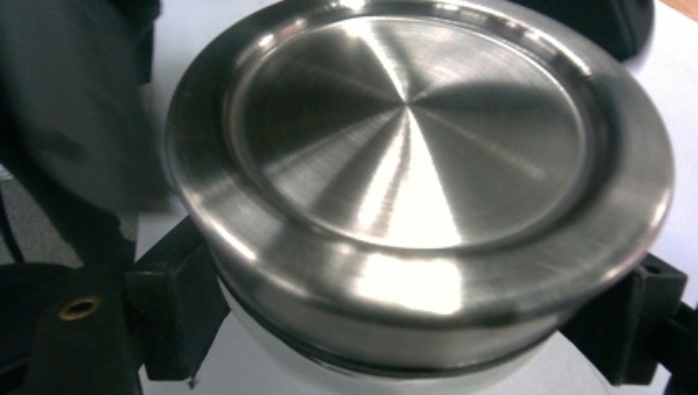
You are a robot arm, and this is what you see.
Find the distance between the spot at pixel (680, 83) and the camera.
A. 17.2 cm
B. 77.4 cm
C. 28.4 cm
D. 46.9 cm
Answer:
C. 28.4 cm
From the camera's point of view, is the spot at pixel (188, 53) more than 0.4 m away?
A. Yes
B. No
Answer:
B. No
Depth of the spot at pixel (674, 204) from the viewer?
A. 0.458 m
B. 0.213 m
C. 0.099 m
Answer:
B. 0.213 m
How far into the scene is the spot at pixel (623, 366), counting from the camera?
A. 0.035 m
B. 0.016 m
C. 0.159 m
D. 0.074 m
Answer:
D. 0.074 m
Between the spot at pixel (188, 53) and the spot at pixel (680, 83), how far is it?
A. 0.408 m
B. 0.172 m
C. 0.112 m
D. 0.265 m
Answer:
A. 0.408 m
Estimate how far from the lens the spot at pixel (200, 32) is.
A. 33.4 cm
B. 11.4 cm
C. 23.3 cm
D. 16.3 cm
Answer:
A. 33.4 cm
